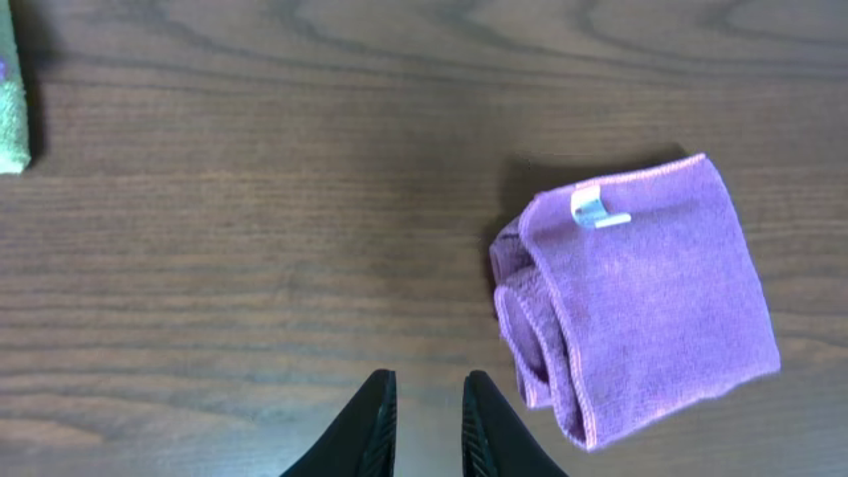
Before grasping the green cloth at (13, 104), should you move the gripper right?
No
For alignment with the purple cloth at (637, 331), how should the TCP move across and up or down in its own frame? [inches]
Right by 4.2 inches and down by 2.6 inches
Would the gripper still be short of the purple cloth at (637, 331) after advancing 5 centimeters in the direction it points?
Yes
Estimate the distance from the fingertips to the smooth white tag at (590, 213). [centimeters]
16.9 centimeters
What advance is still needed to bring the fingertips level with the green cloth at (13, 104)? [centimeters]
16.2 centimeters
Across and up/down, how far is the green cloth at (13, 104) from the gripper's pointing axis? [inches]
Left by 8.6 inches and up by 1.5 inches
